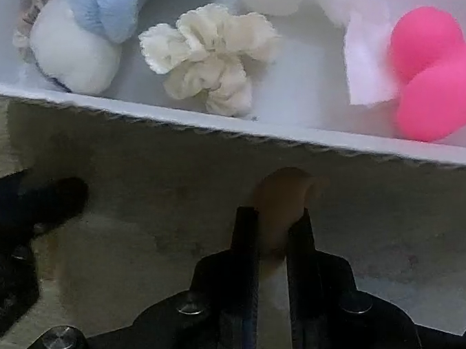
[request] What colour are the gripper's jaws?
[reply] Black
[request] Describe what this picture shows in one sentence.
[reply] A black gripper holds a small brownish object just outside a white box that has several soft-looking items in it.
[request] When you look at this photo, can you tell me which of the two, the white plush near (73, 50) or the pink heart-shaped toy near (447, 70), is positioned farther away from the camera that took it?
[reply] The white plush.
[request] For this image, determine the depth of the cream scrunchie near (207, 50).
[reply] 15.2 cm.
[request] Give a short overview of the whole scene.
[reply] A white box or tray runs across the top of the view, holding a ruffled cream item, a bright pink rounded object and some white and pale blue soft things. Below it, in shadow, a dark gripper has a small brownish object between its jaws. Another dark piece of equipment is visible at the left edge.
[request] how wide is the cream scrunchie near (207, 50), more than 8.3 cm? (yes/no)
[reply] No.
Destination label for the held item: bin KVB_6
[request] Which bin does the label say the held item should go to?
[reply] Bin KVB_6
